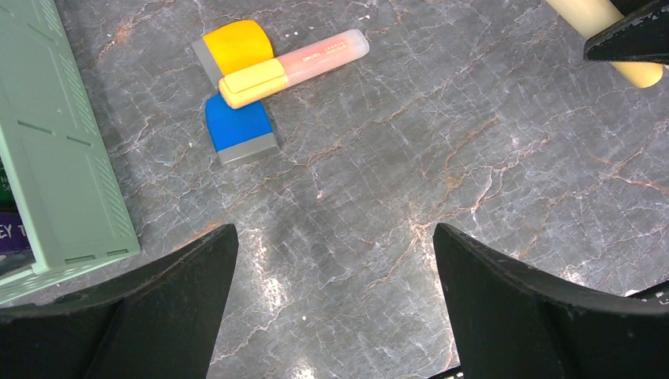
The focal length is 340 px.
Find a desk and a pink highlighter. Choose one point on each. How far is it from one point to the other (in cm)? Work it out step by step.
Desk: pixel (394, 197), depth ≈ 26.9 cm
Pink highlighter: pixel (315, 59), depth ≈ 25.0 cm
Gap across the image ≈ 11.9 cm
Depth gap = 26.9 − 25.0 = 1.9 cm
Total distance = √(gap across the image² + depth gap²) = √(11.9² + 1.9²) = 12.1 cm
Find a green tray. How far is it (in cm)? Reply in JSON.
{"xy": [55, 158], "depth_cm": 19.9}
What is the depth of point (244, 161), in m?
0.25
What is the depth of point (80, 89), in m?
0.25
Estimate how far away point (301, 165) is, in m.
0.27
